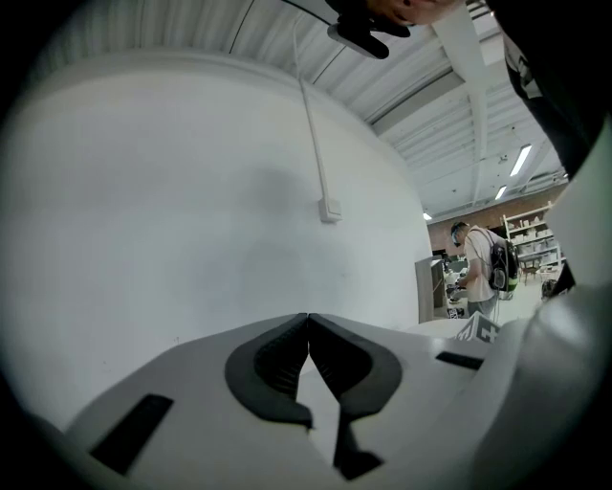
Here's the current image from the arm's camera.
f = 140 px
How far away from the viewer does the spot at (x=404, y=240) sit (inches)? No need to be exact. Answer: Maybe 41 in.
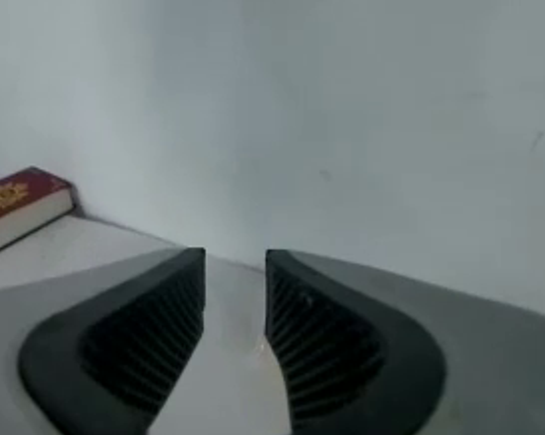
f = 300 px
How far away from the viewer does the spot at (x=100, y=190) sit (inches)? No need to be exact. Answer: Maybe 15 in.
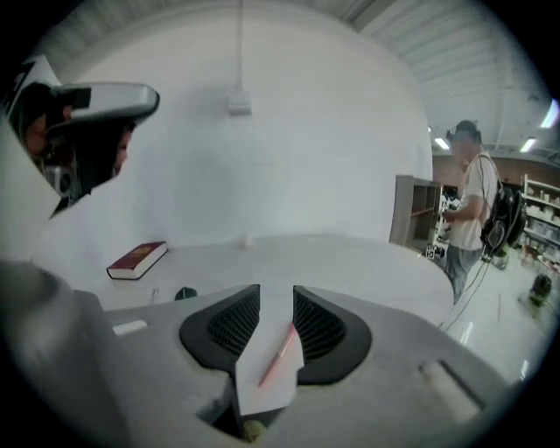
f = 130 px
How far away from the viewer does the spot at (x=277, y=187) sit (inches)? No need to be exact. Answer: Maybe 22 in.
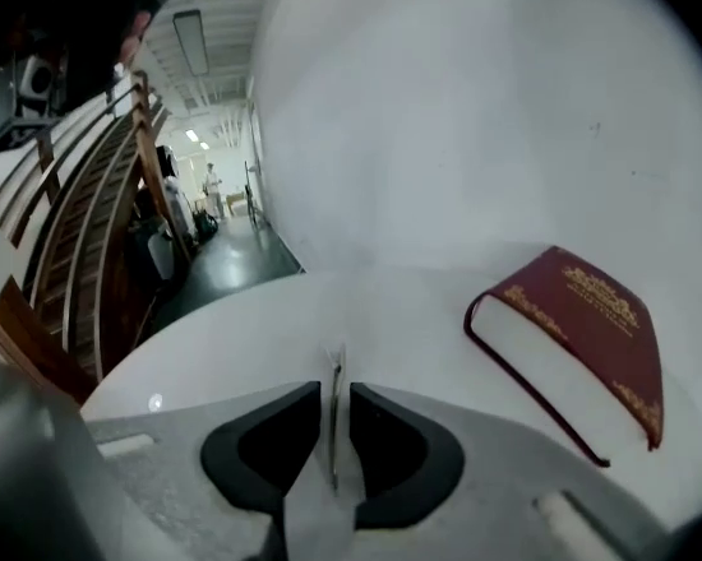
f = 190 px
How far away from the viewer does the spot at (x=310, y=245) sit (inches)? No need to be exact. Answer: Maybe 49 in.
